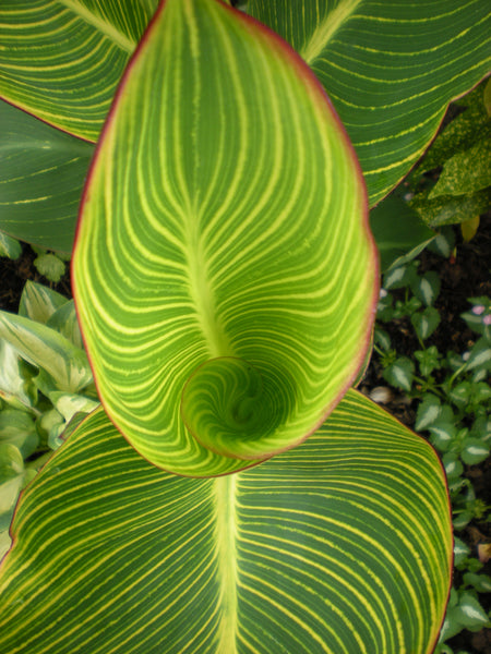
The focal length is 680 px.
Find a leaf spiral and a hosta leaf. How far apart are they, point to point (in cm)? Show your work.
Leaf spiral: pixel (236, 408), depth ≈ 34.1 cm
Hosta leaf: pixel (67, 323), depth ≈ 48.8 cm
Gap across the image ≈ 13.1 cm
Depth gap = 48.8 - 34.1 = 14.7 cm
Total distance = sqrt(gap across the image^2 + depth gap^2) = sqrt(13.1^2 + 14.7^2) = 19.7 cm
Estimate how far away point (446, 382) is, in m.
0.55
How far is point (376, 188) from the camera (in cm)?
34.6
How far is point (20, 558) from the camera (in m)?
0.30
